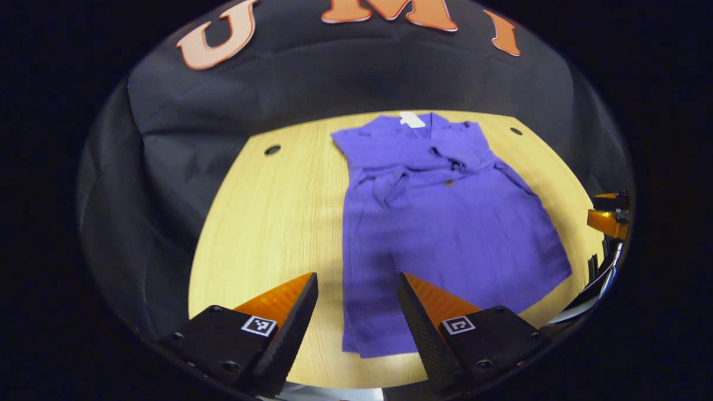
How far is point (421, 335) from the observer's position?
0.069m

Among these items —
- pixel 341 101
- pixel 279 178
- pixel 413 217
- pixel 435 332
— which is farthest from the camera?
pixel 341 101

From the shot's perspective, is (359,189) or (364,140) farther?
(364,140)

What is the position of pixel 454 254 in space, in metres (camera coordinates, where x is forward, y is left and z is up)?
(0.242, -0.148, -0.091)

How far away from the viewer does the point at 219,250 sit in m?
0.303

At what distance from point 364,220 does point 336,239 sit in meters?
0.057

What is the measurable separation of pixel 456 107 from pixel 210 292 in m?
0.951

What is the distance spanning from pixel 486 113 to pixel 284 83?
0.762 meters

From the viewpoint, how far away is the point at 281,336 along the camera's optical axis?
0.057 m

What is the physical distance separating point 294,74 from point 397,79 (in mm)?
304

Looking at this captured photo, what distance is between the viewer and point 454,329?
5.5cm

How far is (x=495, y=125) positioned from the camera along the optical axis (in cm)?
49.0

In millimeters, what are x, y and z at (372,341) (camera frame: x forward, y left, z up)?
(177, -23, -210)

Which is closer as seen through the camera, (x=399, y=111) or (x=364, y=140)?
(x=364, y=140)

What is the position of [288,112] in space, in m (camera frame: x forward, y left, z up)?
(0.523, 0.221, 0.336)

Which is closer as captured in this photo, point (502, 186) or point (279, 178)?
point (502, 186)

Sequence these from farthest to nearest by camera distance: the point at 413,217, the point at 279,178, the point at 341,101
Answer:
the point at 341,101
the point at 279,178
the point at 413,217

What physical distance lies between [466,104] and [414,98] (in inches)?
8.66

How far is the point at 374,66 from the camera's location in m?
0.399

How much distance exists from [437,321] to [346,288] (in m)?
0.191

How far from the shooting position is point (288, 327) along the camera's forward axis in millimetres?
66

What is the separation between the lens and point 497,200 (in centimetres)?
28.7

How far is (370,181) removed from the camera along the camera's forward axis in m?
0.351
